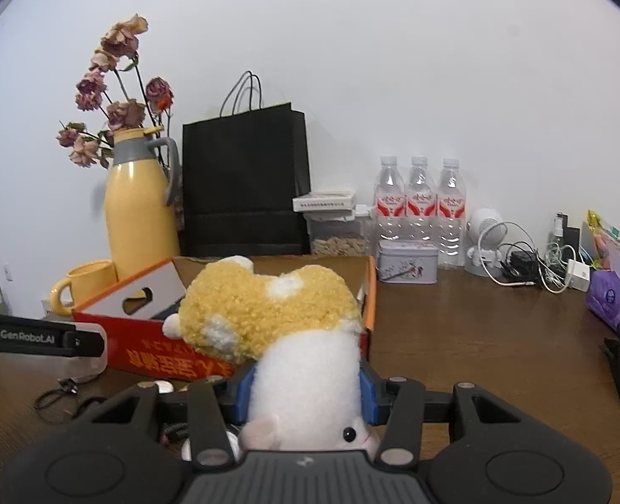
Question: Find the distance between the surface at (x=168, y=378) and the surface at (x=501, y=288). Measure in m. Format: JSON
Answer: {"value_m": 0.531}

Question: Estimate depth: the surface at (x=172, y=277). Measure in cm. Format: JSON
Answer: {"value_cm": 47.9}

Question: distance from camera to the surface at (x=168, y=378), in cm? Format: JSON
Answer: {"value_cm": 26.8}

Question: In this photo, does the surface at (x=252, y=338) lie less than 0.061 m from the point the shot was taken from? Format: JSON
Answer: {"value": false}

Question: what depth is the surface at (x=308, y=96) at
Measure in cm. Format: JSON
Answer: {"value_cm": 62.3}

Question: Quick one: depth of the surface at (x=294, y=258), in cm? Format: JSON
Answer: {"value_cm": 45.2}

